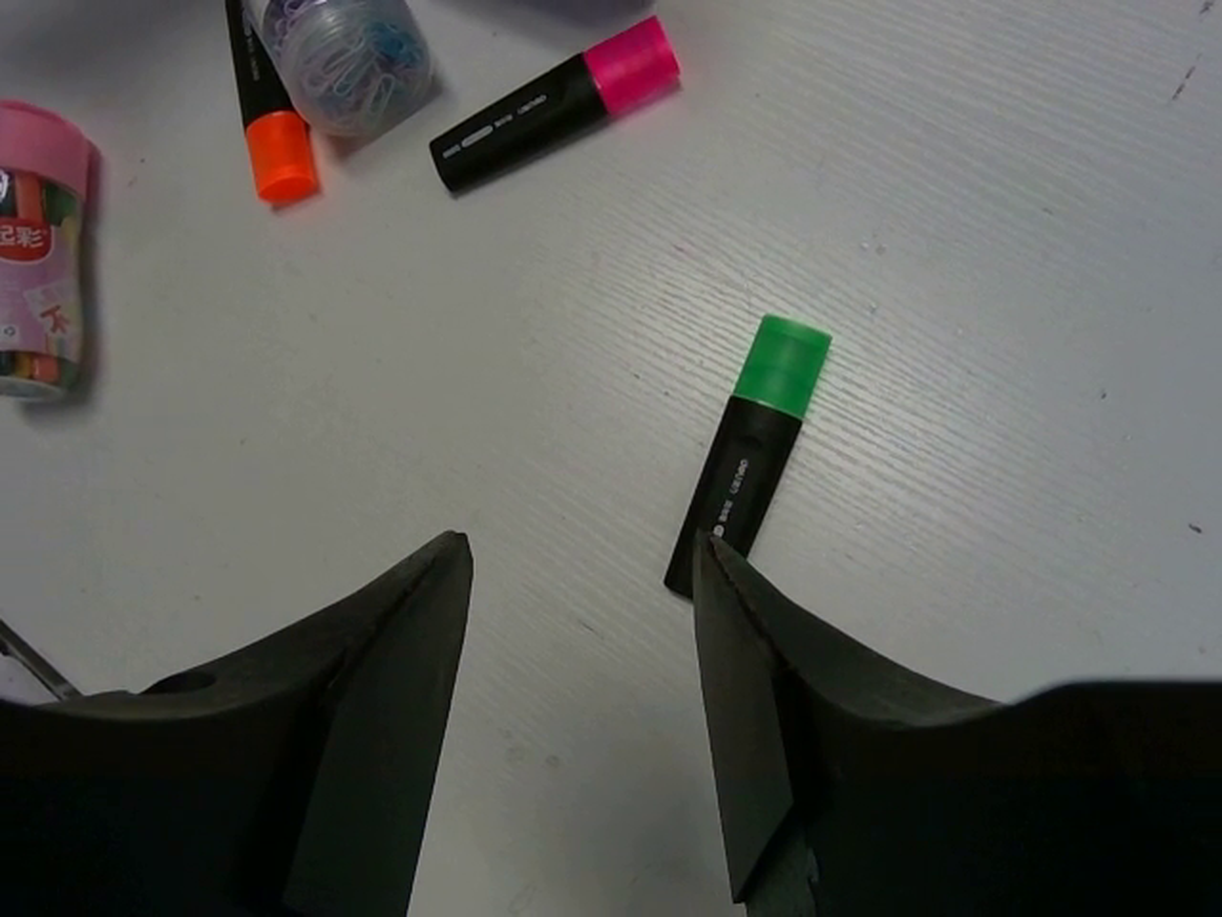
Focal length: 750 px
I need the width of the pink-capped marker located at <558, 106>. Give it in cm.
2.7 centimeters

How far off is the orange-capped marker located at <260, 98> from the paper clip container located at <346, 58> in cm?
6.6 centimeters

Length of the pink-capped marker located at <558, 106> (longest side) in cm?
10.4 centimeters

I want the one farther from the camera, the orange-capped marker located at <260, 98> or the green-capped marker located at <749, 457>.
the orange-capped marker

